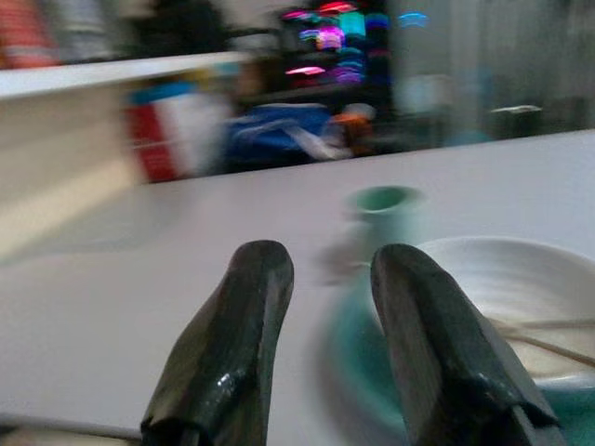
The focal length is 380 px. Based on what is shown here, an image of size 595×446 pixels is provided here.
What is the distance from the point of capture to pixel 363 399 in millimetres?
255

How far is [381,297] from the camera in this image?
0.305 feet

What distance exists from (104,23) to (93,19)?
0.028 metres

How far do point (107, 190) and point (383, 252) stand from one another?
3.123ft

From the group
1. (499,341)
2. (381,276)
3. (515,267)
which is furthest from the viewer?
(515,267)

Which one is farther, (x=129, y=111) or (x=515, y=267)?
(x=129, y=111)

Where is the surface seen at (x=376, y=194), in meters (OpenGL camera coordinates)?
(0.092, 0.033, -0.457)

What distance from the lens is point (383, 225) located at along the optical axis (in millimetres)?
410

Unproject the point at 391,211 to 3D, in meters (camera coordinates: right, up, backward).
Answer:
(0.098, 0.011, -0.406)

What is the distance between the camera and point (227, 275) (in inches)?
3.16

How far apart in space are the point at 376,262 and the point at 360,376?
191 millimetres

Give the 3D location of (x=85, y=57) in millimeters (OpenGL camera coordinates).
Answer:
(-476, 365, -834)

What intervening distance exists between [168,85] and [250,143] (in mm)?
238

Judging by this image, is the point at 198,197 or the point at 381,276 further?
the point at 198,197

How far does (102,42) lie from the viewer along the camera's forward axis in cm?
87.9

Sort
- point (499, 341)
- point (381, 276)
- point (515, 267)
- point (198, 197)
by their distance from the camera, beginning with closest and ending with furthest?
point (499, 341)
point (381, 276)
point (515, 267)
point (198, 197)

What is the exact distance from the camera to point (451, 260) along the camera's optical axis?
33.4 centimetres

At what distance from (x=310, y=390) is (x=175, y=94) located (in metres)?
0.824

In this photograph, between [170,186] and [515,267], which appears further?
[170,186]

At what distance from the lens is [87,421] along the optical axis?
1.055 ft

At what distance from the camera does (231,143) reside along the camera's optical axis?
0.969 metres

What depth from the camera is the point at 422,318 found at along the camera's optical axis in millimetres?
67

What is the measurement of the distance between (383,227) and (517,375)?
1.162 ft
